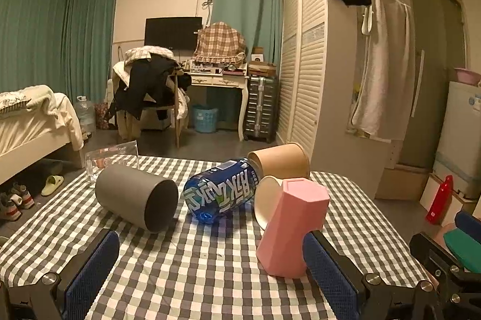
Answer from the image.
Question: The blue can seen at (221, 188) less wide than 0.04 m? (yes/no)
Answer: no

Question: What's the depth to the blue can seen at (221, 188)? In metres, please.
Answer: Depth: 0.271 m.

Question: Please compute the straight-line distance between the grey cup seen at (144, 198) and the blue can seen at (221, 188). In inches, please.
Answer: The distance is about 3.6 in.

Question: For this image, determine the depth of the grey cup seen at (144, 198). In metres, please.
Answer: Estimated at 0.238 m.

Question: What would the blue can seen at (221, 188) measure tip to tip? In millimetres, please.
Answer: around 107 mm

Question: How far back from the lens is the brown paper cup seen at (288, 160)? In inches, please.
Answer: The brown paper cup seen at (288, 160) sits about 13.8 in away.

